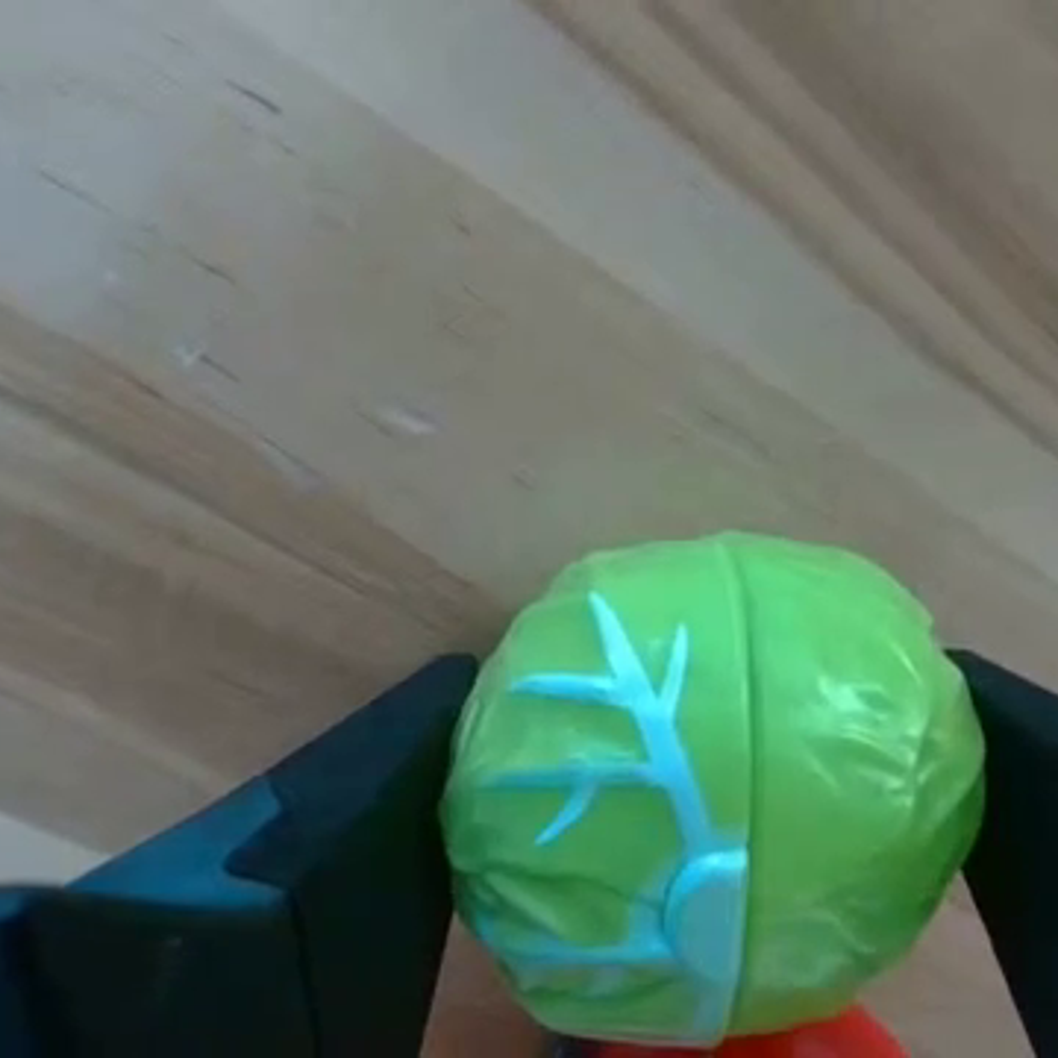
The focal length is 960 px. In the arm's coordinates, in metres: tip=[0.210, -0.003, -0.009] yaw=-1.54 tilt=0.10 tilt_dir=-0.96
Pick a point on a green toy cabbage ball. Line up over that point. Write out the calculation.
Green toy cabbage ball: at (712, 803)
Spot straight below the gripper: (719, 695)
Gap right in the image ≈ -0.006 m
Gap up in the image ≈ 0.007 m (as if seen from straight overhead; perspective puts the point's pixel below the landing spot)
Image right, in the arm's axes = (cos(yaw), sin(yaw)) = (cos(-1.54), sin(-1.54)) = (0.031, -1.000)
Image up, in the arm's axes = (-sin(yaw), cos(yaw)) = (1.000, 0.031)
Move = gap right × image right + gap up × image up = -0.006 × (0.031, -1.000) + 0.007 × (1.000, 0.031) = (0.007, 0.006) m
Goal = tip + move = (0.210, -0.003) + (0.007, 0.006) = (0.217, 0.003) m
Length of the move = √(0.007² + 0.006²) = 0.009 m
Already lined up (within 0.02 m)? 0.009 < 0.02, so yes
